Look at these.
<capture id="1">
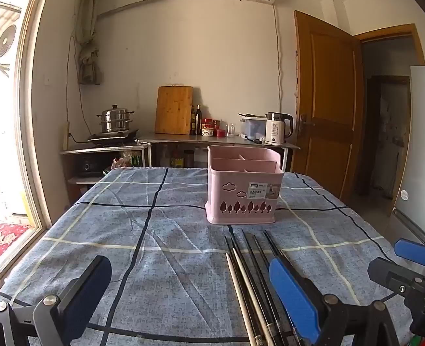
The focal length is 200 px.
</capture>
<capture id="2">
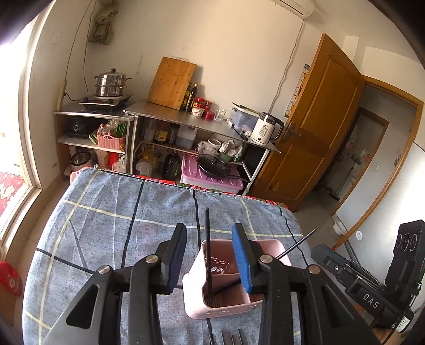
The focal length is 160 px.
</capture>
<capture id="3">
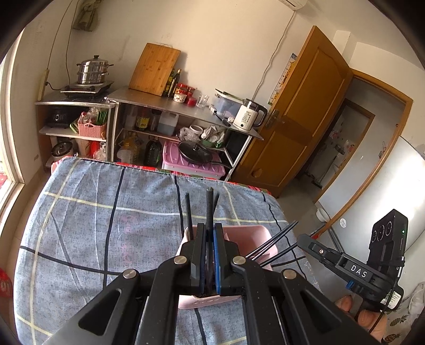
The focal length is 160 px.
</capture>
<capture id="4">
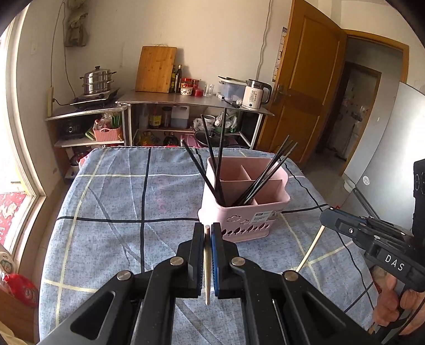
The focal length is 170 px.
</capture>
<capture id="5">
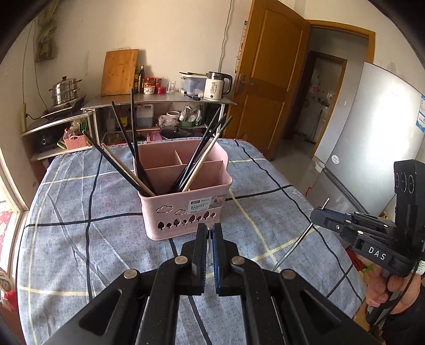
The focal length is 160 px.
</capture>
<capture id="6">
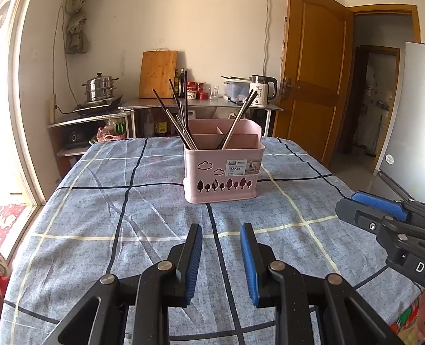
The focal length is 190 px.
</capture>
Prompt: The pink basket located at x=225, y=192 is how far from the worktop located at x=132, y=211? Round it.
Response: 0.2 meters

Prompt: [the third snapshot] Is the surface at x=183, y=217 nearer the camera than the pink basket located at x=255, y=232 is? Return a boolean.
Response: false

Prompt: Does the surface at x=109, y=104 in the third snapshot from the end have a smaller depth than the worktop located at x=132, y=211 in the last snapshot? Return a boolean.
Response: false

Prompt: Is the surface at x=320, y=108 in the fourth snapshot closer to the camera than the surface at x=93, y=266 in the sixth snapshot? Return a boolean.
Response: false

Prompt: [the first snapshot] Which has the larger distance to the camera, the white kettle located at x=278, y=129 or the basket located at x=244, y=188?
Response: the white kettle

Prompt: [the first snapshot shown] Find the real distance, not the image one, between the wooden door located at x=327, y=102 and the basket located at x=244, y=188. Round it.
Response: 1.6 meters

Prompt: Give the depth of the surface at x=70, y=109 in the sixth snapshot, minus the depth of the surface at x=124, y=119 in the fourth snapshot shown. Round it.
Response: 0.3 meters

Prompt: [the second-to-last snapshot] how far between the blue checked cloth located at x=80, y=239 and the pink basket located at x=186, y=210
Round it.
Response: 0.2 meters

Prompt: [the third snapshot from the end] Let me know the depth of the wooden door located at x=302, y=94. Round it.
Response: 1.3 meters

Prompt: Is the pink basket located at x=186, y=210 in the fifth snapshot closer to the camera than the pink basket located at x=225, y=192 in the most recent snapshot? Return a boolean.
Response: true

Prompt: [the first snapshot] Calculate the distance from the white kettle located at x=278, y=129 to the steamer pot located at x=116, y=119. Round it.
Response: 1.2 meters

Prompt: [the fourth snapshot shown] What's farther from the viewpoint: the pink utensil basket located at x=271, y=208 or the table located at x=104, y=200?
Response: the table

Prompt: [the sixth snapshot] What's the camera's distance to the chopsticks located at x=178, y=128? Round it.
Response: 0.3 meters

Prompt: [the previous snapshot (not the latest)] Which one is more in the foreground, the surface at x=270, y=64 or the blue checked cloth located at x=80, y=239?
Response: the blue checked cloth located at x=80, y=239

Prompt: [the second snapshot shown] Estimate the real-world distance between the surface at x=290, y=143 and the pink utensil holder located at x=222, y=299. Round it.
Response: 1.4 meters

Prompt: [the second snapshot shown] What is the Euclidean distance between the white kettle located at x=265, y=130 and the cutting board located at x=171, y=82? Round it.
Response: 0.9 meters

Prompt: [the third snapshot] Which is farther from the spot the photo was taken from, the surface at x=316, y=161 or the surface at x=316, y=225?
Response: the surface at x=316, y=161

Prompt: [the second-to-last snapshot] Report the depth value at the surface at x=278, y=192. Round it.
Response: 0.4 meters

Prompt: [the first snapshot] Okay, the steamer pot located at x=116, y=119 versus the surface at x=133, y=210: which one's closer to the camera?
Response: the surface at x=133, y=210

